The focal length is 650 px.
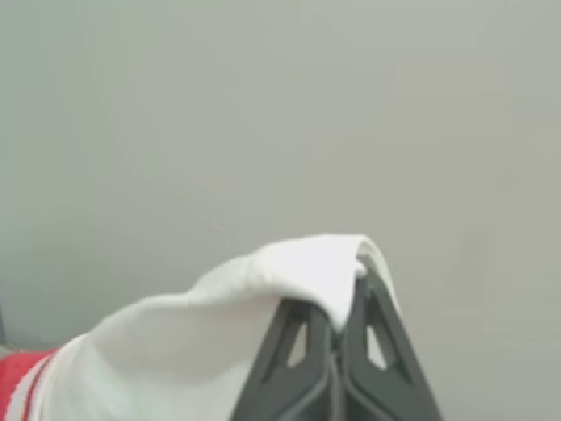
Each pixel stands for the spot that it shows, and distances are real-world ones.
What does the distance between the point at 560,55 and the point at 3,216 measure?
0.758 meters

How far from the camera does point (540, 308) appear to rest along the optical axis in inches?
22.09

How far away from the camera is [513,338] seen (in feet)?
1.917

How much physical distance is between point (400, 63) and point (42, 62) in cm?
44.5

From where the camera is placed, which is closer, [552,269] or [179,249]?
[552,269]

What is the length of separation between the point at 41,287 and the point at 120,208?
0.234 m

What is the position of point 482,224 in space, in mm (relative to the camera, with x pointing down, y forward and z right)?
(13, 563, 178)

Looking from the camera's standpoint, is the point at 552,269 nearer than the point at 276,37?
Yes

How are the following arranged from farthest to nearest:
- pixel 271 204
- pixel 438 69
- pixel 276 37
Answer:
pixel 271 204 > pixel 276 37 > pixel 438 69

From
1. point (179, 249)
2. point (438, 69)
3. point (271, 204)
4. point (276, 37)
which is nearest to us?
point (438, 69)

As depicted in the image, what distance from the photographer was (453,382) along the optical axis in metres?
0.632

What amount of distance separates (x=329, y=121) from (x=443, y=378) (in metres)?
0.278

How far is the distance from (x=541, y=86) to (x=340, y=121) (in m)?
0.181

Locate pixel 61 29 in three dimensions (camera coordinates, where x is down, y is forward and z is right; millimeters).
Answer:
(-204, 744, -248)

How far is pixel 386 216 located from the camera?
61.0cm

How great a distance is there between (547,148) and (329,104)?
197 millimetres

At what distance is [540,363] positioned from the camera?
1.898ft

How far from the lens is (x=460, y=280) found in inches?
23.30

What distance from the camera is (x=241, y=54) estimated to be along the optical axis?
632mm

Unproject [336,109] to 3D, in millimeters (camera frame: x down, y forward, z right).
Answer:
(-92, 599, 52)

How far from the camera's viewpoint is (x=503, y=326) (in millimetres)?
586

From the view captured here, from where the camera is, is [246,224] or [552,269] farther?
[246,224]

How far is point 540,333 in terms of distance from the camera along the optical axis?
1.866 feet
